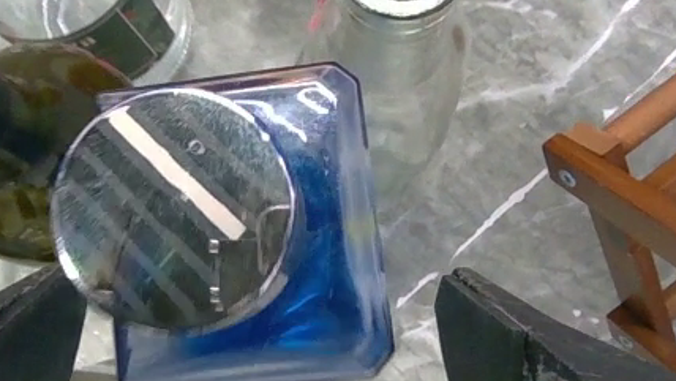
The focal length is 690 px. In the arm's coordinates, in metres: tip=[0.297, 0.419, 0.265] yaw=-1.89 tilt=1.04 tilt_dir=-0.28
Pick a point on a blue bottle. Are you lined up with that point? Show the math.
Blue bottle: at (215, 203)
Spot straight below the gripper: (259, 281)
Error right in the image ≈ 0.001 m
Error up in the image ≈ 0.008 m
Image right, in the arm's axes = (cos(yaw), sin(yaw)) = (cos(-1.89), sin(-1.89)) = (-0.314, -0.949)
Image up, in the arm's axes = (-sin(yaw), cos(yaw)) = (0.949, -0.314)
Move = error right * image right + error up * image up = 0.001 * (-0.314, -0.949) + 0.008 * (0.949, -0.314) = (0.007, -0.003) m
New position = tip + move = (0.297, 0.419) + (0.007, -0.003) = (0.304, 0.416) m
Distance to move = sqrt(0.007^2 + (-0.003)^2) = 0.008 m
Lined up (within 0.02 m)? 0.008 < 0.02, so yes
